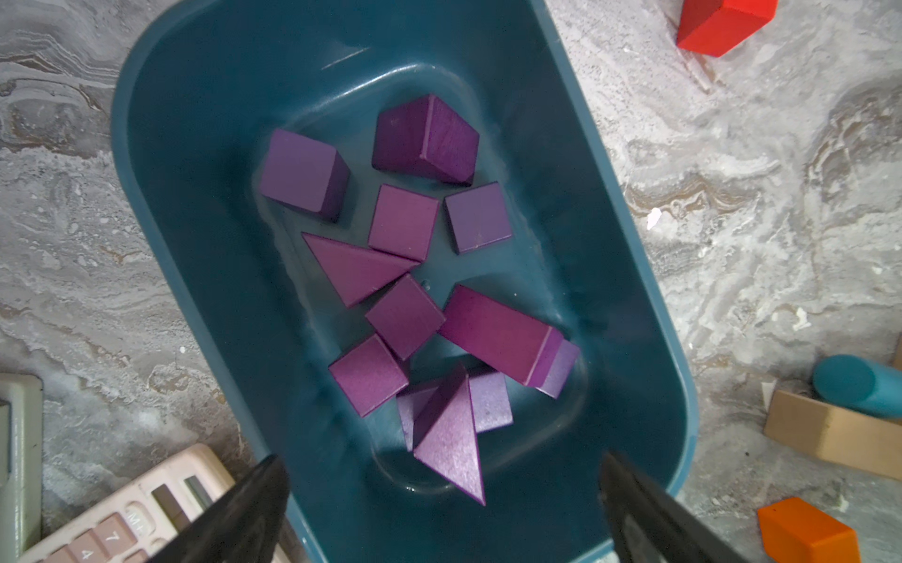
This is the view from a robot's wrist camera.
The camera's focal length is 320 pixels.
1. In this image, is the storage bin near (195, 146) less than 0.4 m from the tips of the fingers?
yes
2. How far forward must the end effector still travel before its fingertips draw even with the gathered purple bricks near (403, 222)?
8.4 cm
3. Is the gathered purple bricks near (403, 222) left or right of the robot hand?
left
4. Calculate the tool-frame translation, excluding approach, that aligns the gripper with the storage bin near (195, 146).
left by 10.7 cm and up by 7.8 cm
